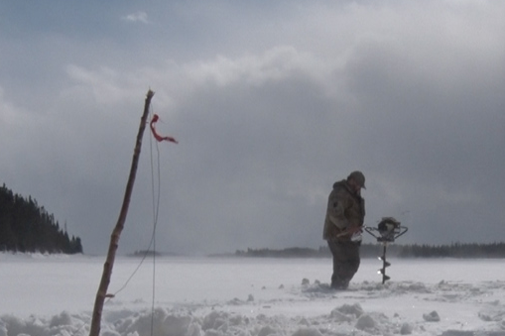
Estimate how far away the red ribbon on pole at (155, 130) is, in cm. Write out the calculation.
Endpoints: (153, 114), (176, 143)
True size ≈ 35.1 cm
Size in pixels = sqrt((176 - 153)^2 + (143 - 114)^2) = 37 px
Focal length ≈ 700 px
Distance from the camera = focal length * true size / size in pixels = 700 * 35.1 / 37 = 664.1 cm
